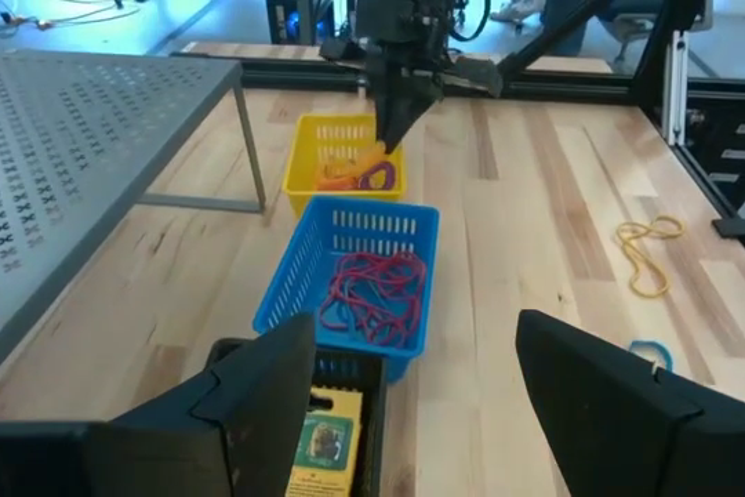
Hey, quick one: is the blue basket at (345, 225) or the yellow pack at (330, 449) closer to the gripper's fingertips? yellow pack
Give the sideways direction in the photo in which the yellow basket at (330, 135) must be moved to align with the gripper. right
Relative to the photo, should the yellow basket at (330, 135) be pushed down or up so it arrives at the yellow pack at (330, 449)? down
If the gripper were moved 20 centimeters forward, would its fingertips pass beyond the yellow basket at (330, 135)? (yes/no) no
